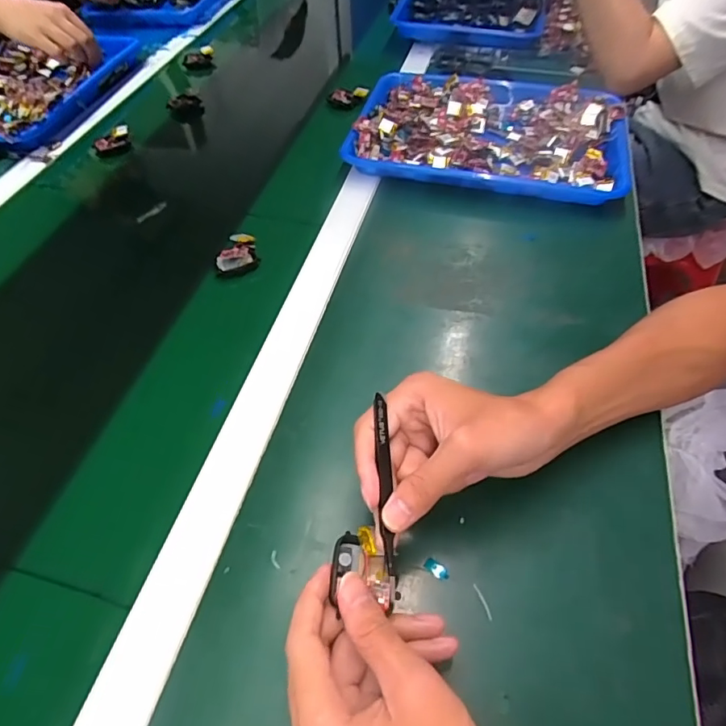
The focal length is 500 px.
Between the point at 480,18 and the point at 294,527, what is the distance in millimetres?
902

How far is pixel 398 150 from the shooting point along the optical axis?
599 mm

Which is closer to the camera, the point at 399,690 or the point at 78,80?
the point at 399,690

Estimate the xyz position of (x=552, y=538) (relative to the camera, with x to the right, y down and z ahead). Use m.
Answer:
(0.128, 0.119, 0.336)

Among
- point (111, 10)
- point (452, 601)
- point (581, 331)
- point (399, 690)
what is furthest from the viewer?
point (111, 10)

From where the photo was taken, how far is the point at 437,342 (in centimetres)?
44.7

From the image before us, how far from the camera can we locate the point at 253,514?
14.03 inches

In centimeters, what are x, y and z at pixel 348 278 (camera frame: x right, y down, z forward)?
(-1.4, -8.2, 48.0)

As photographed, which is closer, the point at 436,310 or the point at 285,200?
the point at 436,310

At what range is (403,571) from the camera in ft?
1.08

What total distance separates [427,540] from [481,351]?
17.6 centimetres

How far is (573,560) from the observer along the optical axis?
12.91 inches

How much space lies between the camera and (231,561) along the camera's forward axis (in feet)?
1.10

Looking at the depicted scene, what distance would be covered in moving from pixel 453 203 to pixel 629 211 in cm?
19.2

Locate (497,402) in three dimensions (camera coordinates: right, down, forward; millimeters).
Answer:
(85, 25, 313)

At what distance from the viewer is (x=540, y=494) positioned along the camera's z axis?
1.152ft

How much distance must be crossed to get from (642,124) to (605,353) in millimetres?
804

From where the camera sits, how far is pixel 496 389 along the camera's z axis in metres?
0.43

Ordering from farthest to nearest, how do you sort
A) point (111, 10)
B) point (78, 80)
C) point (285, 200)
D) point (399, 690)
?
point (111, 10), point (78, 80), point (285, 200), point (399, 690)

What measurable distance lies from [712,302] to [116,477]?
48.5cm

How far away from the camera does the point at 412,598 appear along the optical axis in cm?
31.9

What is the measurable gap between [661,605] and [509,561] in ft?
0.31

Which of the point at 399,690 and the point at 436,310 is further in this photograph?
the point at 436,310
